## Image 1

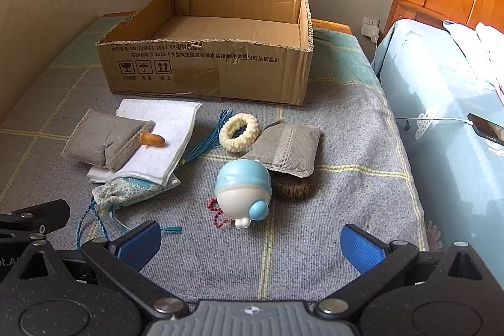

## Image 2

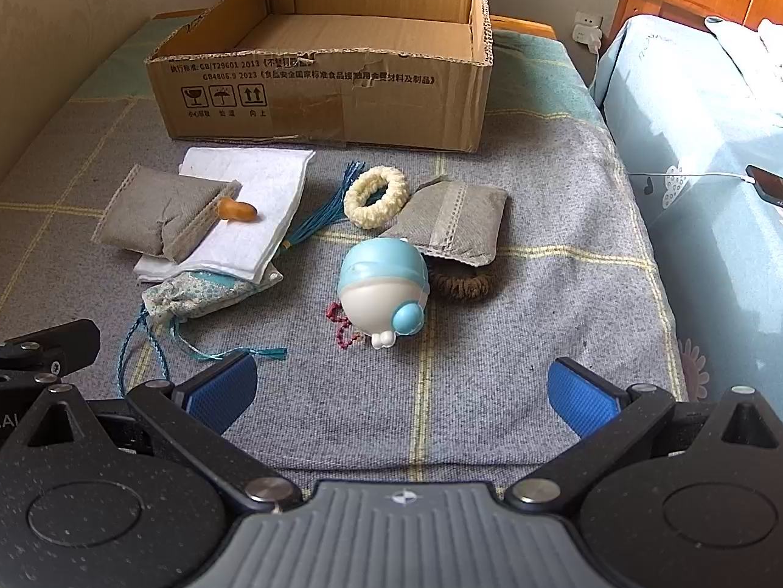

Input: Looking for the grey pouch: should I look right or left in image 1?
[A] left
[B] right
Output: A
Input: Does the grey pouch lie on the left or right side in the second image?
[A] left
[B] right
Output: A
